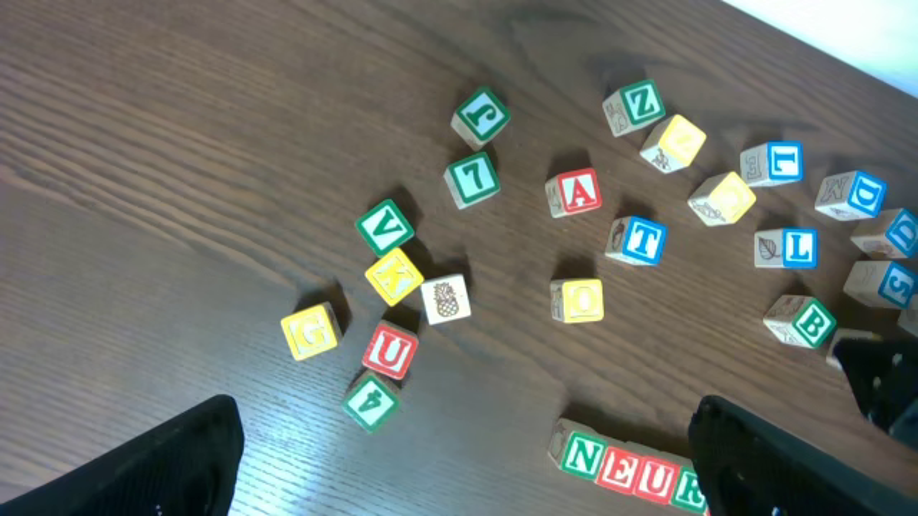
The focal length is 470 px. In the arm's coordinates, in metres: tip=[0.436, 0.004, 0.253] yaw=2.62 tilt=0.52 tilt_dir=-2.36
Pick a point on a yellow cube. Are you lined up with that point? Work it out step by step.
Yellow cube: at (310, 327)
Where the gripper would land: (408, 319)
Offset right in the picture: about -0.066 m
Offset up in the picture: about -0.003 m
Picture right, in the arm's axes = (cos(yaw), sin(yaw)) = (cos(2.62), sin(2.62)) = (-0.867, 0.498)
Picture up, in the arm's axes = (-sin(yaw), cos(yaw)) = (-0.498, -0.867)
Move = offset right * picture right + offset up * picture up = -0.066 * (-0.867, 0.498) + (-0.003) * (-0.498, -0.867) = (0.059, -0.030) m
New position = tip + move = (0.436, 0.004) + (0.059, -0.030) = (0.495, -0.026) m
Length of the move = sqrt(0.059^2 + (-0.030)^2) = 0.066 m
Lined up (within 0.02 m)? 0.066 >= 0.02, so no
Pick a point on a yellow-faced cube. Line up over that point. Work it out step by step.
Yellow-faced cube: at (393, 274)
Where the gripper would land: (408, 319)
Offset right in the picture: about -0.012 m
Offset up in the picture: about 0.033 m
Picture right, in the arm's axes = (cos(yaw), sin(yaw)) = (cos(2.62), sin(2.62)) = (-0.867, 0.498)
Picture up, in the arm's axes = (-sin(yaw), cos(yaw)) = (-0.498, -0.867)
Move = offset right * picture right + offset up * picture up = -0.012 * (-0.867, 0.498) + 0.033 * (-0.498, -0.867) = (-0.006, -0.035) m
New position = tip + move = (0.436, 0.004) + (-0.006, -0.035) = (0.430, -0.031) m
Length of the move = sqrt((-0.006)^2 + (-0.035)^2) = 0.036 m
Lined up already (within 0.02 m)? 0.036 >= 0.02, so no
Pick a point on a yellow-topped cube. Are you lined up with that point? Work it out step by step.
Yellow-topped cube: at (677, 138)
Where the gripper would land: (408, 319)
Offset right in the picture: about 0.198 m
Offset up in the picture: about 0.139 m
Picture right, in the arm's axes = (cos(yaw), sin(yaw)) = (cos(2.62), sin(2.62)) = (-0.867, 0.498)
Picture up, in the arm's axes = (-sin(yaw), cos(yaw)) = (-0.498, -0.867)
Move = offset right * picture right + offset up * picture up = 0.198 * (-0.867, 0.498) + 0.139 * (-0.498, -0.867) = (-0.241, -0.022) m
New position = tip + move = (0.436, 0.004) + (-0.241, -0.022) = (0.195, -0.018) m
Length of the move = sqrt((-0.241)^2 + (-0.022)^2) = 0.242 m
Lined up (within 0.02 m)? 0.242 >= 0.02, so no
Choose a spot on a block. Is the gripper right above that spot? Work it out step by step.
Block: at (852, 191)
Where the gripper would land: (408, 319)
Offset right in the picture: about 0.348 m
Offset up in the picture: about 0.104 m
Picture right, in the arm's axes = (cos(yaw), sin(yaw)) = (cos(2.62), sin(2.62)) = (-0.867, 0.498)
Picture up, in the arm's axes = (-sin(yaw), cos(yaw)) = (-0.498, -0.867)
Move = offset right * picture right + offset up * picture up = 0.348 * (-0.867, 0.498) + 0.104 * (-0.498, -0.867) = (-0.354, 0.083) m
New position = tip + move = (0.436, 0.004) + (-0.354, 0.083) = (0.082, 0.087) m
Length of the move = sqrt((-0.354)^2 + 0.083^2) = 0.364 m
Lined up (within 0.02 m)? 0.364 >= 0.02, so no
